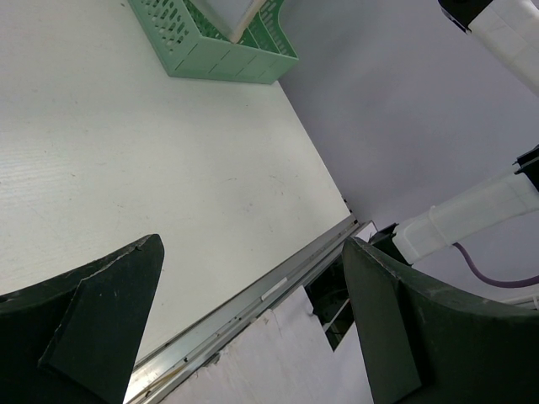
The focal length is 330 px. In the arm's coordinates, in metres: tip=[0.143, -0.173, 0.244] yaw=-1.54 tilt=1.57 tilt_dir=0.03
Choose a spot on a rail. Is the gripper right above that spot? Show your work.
Rail: at (269, 287)
Where the gripper would land: (63, 345)
Gap right in the picture ≈ 0.245 m
Gap up in the picture ≈ 0.135 m
Picture right, in the arm's axes = (cos(yaw), sin(yaw)) = (cos(-1.54), sin(-1.54)) = (0.031, -1.000)
Picture up, in the arm's axes = (-sin(yaw), cos(yaw)) = (1.000, 0.031)
Move = gap right · picture right + gap up · picture up = 0.245 · (0.031, -1.000) + 0.135 · (1.000, 0.031) = (0.143, -0.241) m
New position = tip + move = (0.143, -0.173) + (0.143, -0.241) = (0.286, -0.414) m
Length of the move = √(0.143² + (-0.241)²) = 0.280 m
Lined up (within 0.02 m)? 0.280 ≥ 0.02, so no
